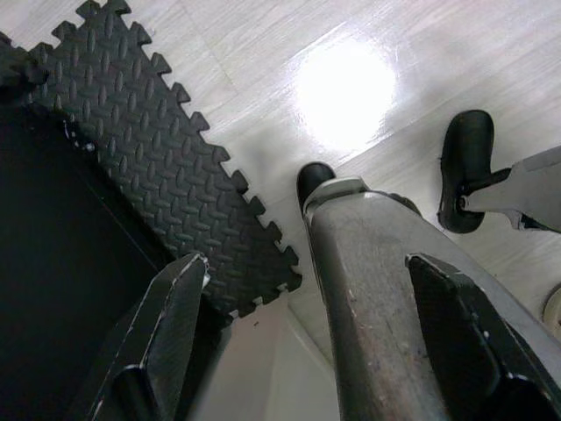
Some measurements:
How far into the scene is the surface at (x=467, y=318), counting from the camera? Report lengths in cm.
7.7 cm

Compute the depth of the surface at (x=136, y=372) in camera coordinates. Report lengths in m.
0.067 m

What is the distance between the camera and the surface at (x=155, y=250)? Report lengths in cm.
58.4 cm

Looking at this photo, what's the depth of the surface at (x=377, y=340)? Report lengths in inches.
4.3 in

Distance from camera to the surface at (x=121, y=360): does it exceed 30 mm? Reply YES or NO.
YES

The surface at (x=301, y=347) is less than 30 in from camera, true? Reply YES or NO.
YES

